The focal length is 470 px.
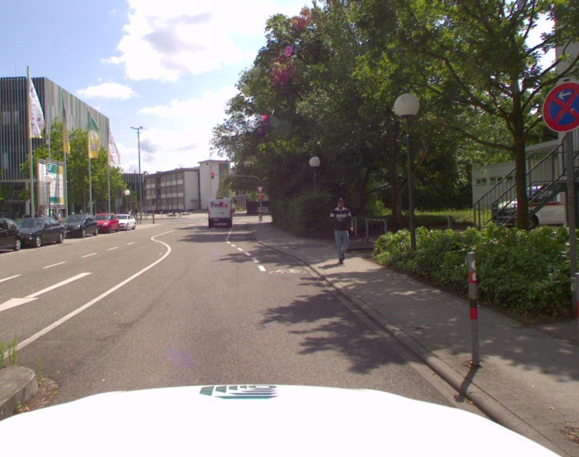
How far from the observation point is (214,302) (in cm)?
769

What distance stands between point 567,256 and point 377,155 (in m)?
17.5

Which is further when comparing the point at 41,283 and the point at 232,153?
the point at 232,153

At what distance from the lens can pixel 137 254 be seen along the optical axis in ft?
52.8

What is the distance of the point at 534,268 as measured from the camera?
6.84 m

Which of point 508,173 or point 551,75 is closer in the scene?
point 551,75

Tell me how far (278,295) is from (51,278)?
226 inches

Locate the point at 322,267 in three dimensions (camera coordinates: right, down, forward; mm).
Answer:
(692, 933, 11734)

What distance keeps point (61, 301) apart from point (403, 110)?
825 centimetres

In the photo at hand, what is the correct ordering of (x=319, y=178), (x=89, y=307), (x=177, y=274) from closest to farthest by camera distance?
(x=89, y=307) < (x=177, y=274) < (x=319, y=178)

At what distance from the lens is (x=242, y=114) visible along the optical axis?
43.2 m

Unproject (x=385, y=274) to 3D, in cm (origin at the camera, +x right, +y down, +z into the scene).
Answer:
(192, 93, 1027)

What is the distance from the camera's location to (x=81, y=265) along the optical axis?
13.3m

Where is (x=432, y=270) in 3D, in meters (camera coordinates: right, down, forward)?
(2.56, 0.76, 9.27)

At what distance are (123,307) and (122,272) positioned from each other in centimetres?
457

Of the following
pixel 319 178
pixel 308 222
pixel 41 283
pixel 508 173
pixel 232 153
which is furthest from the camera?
pixel 232 153

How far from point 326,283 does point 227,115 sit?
37592 millimetres

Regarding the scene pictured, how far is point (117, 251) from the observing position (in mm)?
17781

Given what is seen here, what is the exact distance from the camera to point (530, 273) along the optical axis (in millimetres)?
6839

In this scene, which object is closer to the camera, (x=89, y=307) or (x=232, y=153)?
(x=89, y=307)

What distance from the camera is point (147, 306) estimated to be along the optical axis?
7350mm

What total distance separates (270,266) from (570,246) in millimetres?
6766

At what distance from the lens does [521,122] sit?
54172mm
